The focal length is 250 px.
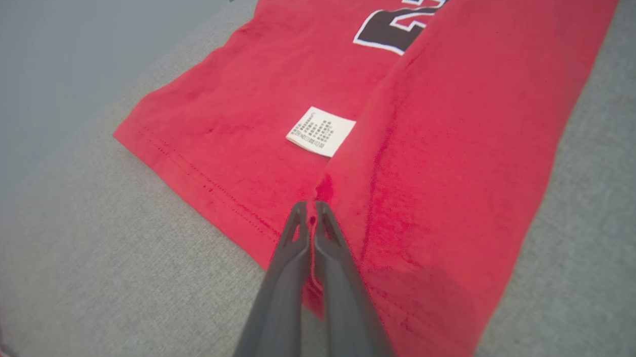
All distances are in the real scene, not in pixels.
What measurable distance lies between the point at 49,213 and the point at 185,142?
0.119m

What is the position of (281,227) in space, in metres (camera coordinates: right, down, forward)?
(-0.017, 0.022, 0.115)

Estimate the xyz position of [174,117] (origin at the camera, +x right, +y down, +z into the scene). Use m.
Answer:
(-0.093, -0.040, 0.160)

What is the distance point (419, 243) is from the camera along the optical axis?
0.100 metres

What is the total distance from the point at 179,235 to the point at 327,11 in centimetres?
17.7

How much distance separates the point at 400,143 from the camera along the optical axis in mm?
123

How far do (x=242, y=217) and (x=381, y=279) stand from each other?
0.229 feet

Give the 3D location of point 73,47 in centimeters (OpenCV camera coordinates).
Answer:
(-37.8, -20.3, 36.9)

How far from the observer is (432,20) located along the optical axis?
150 mm

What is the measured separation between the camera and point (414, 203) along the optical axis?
0.108m

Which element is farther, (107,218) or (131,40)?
(131,40)

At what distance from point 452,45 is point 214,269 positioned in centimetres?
17.3

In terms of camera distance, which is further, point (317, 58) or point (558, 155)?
point (317, 58)

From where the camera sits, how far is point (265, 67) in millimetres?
168

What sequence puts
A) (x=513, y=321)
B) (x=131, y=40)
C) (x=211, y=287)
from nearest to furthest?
(x=513, y=321) → (x=211, y=287) → (x=131, y=40)

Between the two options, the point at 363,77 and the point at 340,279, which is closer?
the point at 340,279

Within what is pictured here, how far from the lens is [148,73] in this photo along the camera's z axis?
23.7cm

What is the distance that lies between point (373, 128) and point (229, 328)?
4.43 inches

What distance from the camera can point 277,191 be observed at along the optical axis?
0.125 m

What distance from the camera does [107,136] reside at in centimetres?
19.4

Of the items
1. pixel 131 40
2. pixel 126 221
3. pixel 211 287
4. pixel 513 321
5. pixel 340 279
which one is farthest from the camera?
pixel 131 40

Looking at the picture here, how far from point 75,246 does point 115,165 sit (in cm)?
5.7

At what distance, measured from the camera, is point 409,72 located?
0.137 meters
